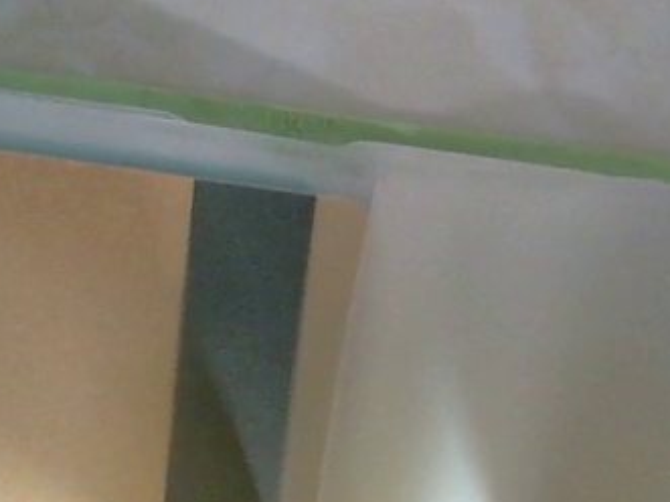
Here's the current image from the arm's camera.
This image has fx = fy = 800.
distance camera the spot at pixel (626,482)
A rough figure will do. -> About 8 centimetres.
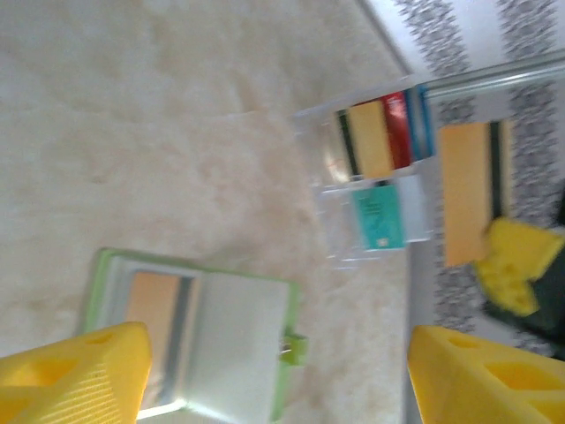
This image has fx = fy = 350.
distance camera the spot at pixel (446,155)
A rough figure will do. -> About 20 centimetres.
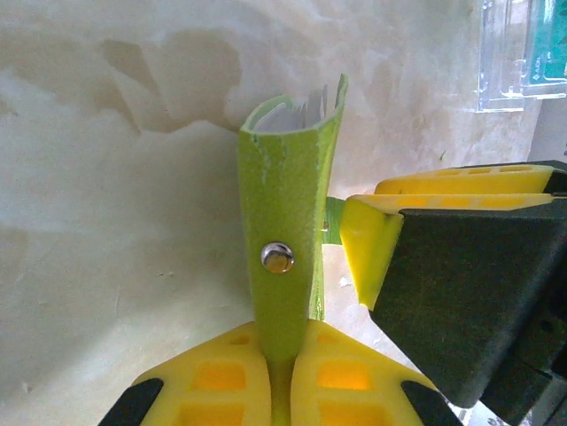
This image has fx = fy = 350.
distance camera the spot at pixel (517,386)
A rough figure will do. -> About 9 centimetres.
